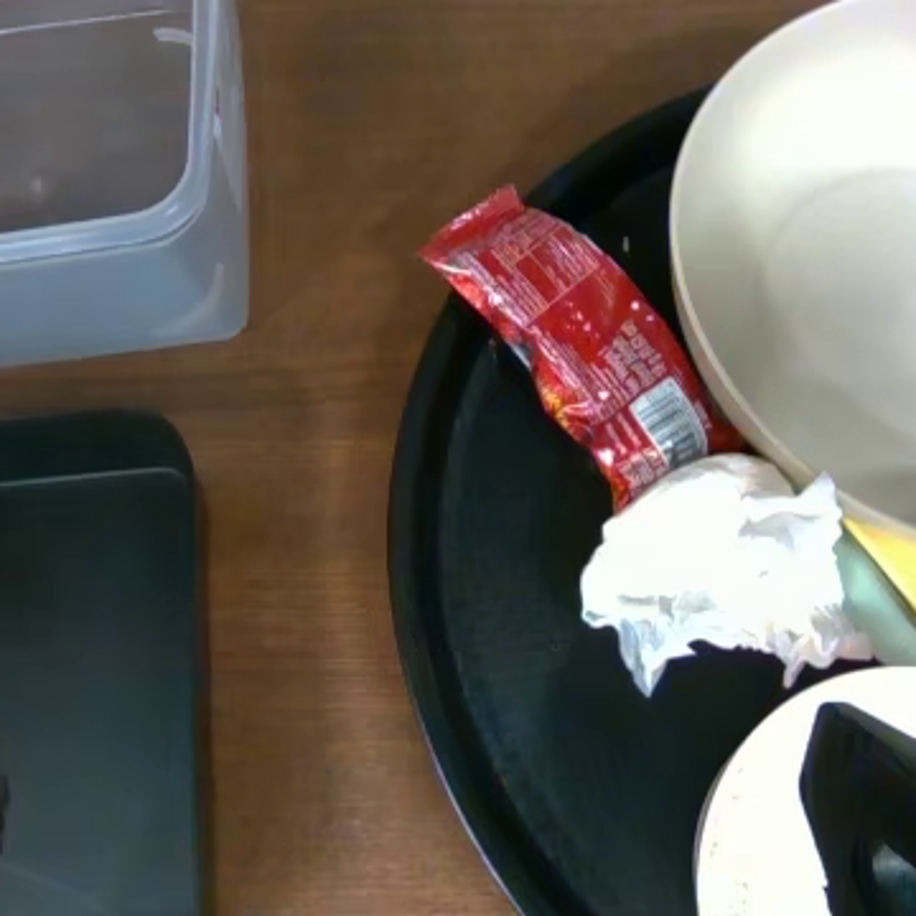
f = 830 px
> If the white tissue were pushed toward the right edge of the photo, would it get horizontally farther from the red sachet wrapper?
yes
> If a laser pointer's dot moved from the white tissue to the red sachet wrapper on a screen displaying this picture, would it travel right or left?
left
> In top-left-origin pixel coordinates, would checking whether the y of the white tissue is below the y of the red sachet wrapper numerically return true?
no
